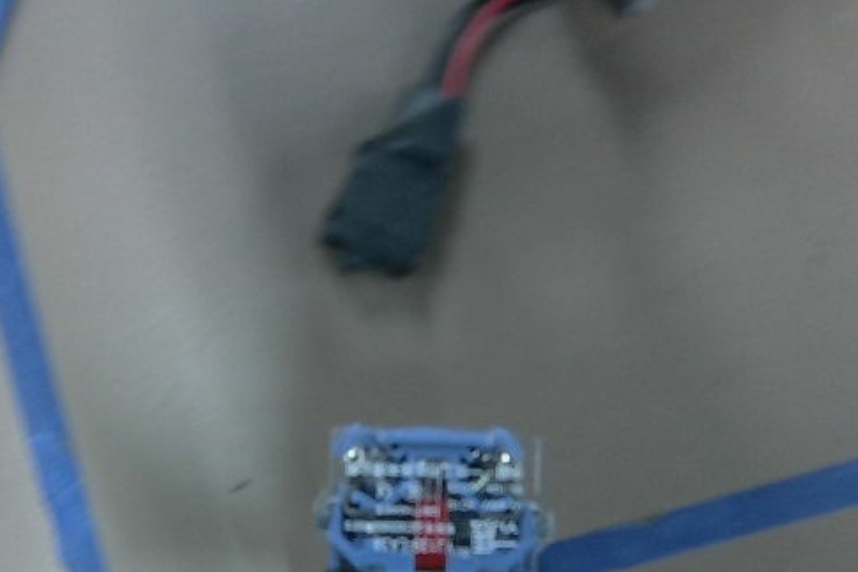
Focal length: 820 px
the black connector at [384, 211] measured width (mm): 22
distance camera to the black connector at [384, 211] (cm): 19.4
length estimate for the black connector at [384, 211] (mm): 41
